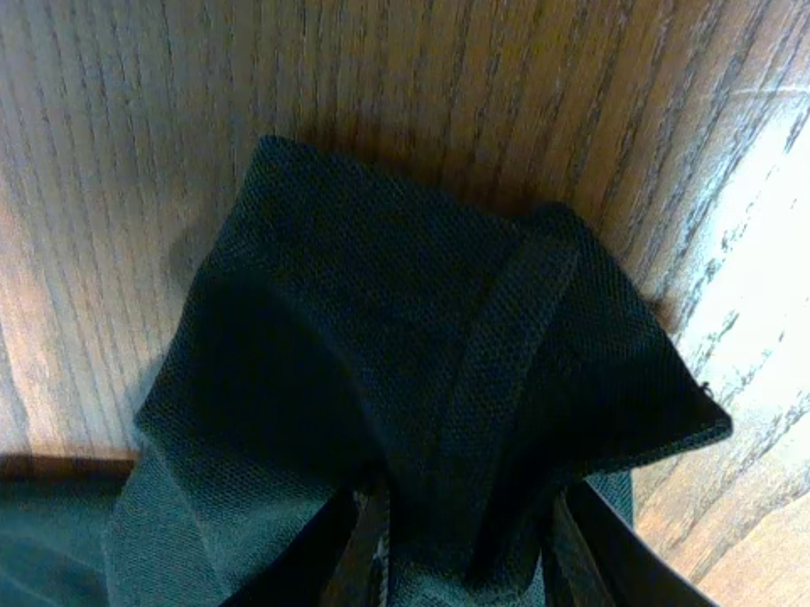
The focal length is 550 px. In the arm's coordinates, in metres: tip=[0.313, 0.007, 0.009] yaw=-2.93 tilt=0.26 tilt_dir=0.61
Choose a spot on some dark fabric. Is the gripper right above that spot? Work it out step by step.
Dark fabric: pixel (422, 346)
Where the gripper would land: (459, 501)
Error right in the image ≈ -0.008 m
Error up in the image ≈ 0.028 m
Image right, in the arm's axes = (cos(yaw), sin(yaw)) = (cos(-2.93), sin(-2.93)) = (-0.978, -0.210)
Image up, in the arm's axes = (-sin(yaw), cos(yaw)) = (0.210, -0.978)
Move = error right · image right + error up · image up = -0.008 · (-0.978, -0.210) + 0.028 · (0.210, -0.978) = (0.014, -0.026) m
Target = tip + move = (0.313, 0.007) + (0.014, -0.026) = (0.327, -0.019) m
Distance to move = √(0.014² + (-0.026)²) = 0.030 m
Lined up (within 0.02 m)? 0.030 ≥ 0.02, so no
